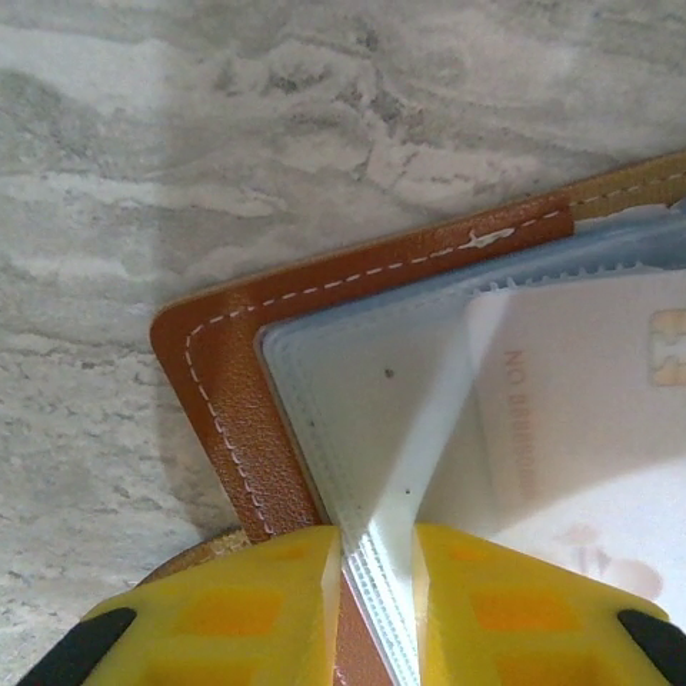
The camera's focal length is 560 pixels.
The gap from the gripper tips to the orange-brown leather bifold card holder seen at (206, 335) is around 5 cm.
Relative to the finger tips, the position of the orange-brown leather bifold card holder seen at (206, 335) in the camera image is higher.
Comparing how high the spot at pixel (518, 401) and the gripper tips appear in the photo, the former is higher.
